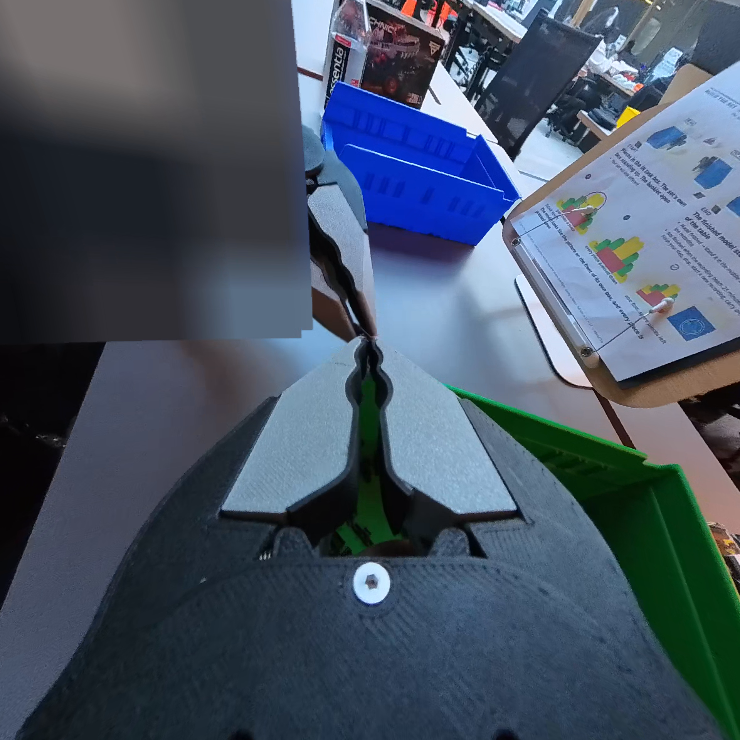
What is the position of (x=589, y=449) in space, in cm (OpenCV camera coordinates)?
(18.1, 6.6, 25.5)

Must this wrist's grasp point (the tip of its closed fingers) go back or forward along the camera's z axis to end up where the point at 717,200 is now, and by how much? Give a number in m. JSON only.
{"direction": "forward", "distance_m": 0.174}

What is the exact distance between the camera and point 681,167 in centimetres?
35.4

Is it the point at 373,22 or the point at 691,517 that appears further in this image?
the point at 373,22

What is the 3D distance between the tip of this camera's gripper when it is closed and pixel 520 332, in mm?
391

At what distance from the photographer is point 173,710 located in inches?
1.49

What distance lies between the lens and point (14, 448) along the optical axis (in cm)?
28.9

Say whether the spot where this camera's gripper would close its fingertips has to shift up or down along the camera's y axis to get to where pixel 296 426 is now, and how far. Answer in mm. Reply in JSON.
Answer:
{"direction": "down", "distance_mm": 30}

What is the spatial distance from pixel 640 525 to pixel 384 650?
1.109 ft

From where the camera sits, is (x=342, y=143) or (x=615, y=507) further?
(x=342, y=143)

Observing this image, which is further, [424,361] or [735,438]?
[735,438]

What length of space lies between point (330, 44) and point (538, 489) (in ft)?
2.526

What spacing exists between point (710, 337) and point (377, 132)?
56.8 centimetres

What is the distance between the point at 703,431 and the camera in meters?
1.720

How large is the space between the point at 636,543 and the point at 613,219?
0.365 m

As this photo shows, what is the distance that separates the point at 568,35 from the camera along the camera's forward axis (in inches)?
49.32

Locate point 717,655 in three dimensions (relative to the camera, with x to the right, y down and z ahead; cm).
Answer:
(22.8, 18.8, 20.4)

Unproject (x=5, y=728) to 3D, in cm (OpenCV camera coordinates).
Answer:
(-18.3, 18.0, 15.6)

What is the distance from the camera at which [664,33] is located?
4.905 metres

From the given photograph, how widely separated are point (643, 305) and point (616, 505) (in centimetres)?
21.9

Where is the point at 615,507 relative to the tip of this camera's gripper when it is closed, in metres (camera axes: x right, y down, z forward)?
(0.232, 0.143, 0.140)

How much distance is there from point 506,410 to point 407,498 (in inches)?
7.45

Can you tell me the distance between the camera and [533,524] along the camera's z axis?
0.063 m

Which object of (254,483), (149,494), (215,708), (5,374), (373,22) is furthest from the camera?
(373,22)

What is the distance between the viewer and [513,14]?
4.110 metres

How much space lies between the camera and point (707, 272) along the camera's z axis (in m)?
0.319

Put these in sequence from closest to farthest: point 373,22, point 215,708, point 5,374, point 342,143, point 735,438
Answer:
point 215,708 < point 5,374 < point 342,143 < point 373,22 < point 735,438
